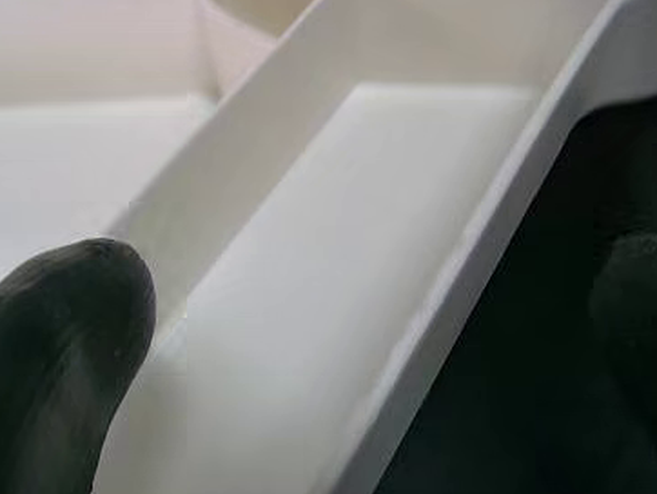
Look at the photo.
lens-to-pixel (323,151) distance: 173 mm
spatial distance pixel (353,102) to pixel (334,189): 29 mm
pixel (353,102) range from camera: 182 mm
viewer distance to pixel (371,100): 183 mm
